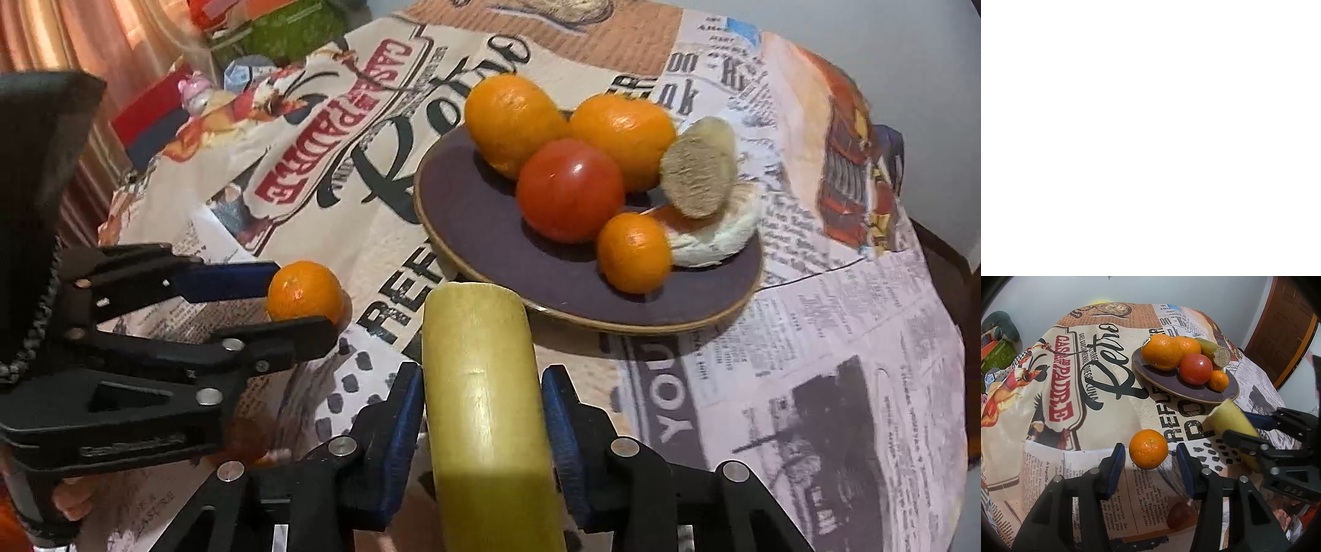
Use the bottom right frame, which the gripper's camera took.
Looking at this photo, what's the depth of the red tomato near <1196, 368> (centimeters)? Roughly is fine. 16
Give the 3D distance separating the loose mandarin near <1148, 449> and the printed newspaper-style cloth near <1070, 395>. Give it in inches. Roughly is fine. 5
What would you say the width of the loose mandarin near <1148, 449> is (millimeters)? 36
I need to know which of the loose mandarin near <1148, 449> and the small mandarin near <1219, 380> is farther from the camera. small mandarin
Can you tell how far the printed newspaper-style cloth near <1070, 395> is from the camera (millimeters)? 159
